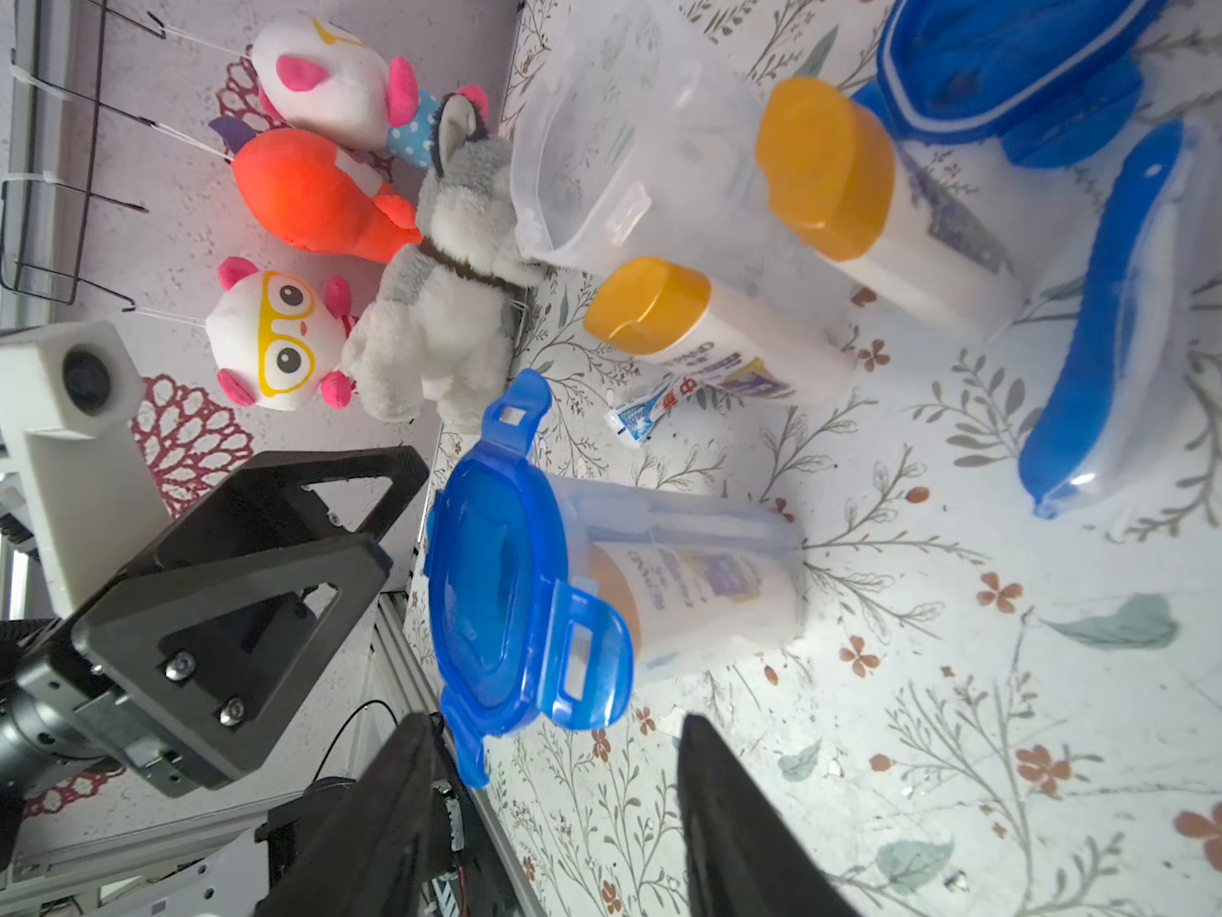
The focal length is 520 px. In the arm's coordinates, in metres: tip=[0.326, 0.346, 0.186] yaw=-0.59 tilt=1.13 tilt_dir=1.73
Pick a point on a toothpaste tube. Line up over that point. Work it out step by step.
Toothpaste tube: at (645, 404)
Spot straight below the gripper: (944, 677)
Offset right in the picture ≈ -0.122 m
Offset up in the picture ≈ 0.129 m
Picture right, in the arm's axes = (cos(yaw), sin(yaw)) = (cos(-0.59), sin(-0.59)) = (0.831, -0.556)
Picture up, in the arm's axes = (-sin(yaw), cos(yaw)) = (0.556, 0.831)
Move = offset right × picture right + offset up × picture up = -0.122 × (0.831, -0.556) + 0.129 × (0.556, 0.831) = (-0.030, 0.175) m
Target = tip + move = (0.326, 0.346) + (-0.030, 0.175) = (0.296, 0.521) m
Distance to move = √((-0.030)² + 0.175²) = 0.178 m
Lined up before the move (within 0.02 m)? 0.178 ≥ 0.02, so no
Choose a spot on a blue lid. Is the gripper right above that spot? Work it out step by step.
Blue lid: at (511, 610)
Spot straight below the gripper: (944, 677)
Offset right in the picture ≈ -0.048 m
Offset up in the picture ≈ 0.022 m
Picture right, in the arm's axes = (cos(yaw), sin(yaw)) = (cos(-0.59), sin(-0.59)) = (0.831, -0.556)
Picture up, in the arm's axes = (-sin(yaw), cos(yaw)) = (0.556, 0.831)
Move = offset right × picture right + offset up × picture up = -0.048 × (0.831, -0.556) + 0.022 × (0.556, 0.831) = (-0.028, 0.045) m
Target = tip + move = (0.326, 0.346) + (-0.028, 0.045) = (0.298, 0.391) m
Distance to move = √((-0.028)² + 0.045²) = 0.053 m
Lined up (within 0.02 m)? 0.053 ≥ 0.02, so no
